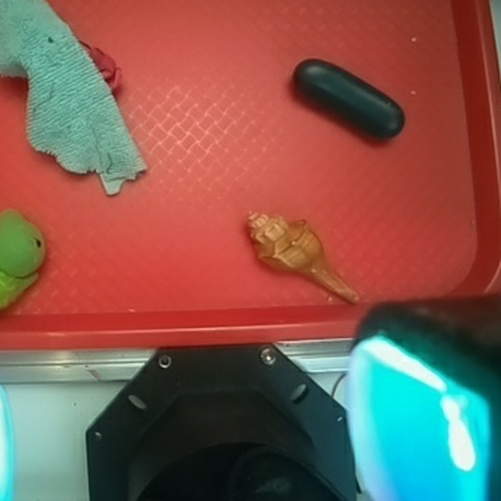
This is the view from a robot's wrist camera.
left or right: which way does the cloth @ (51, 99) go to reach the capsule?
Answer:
right
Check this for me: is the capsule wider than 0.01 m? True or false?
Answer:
true
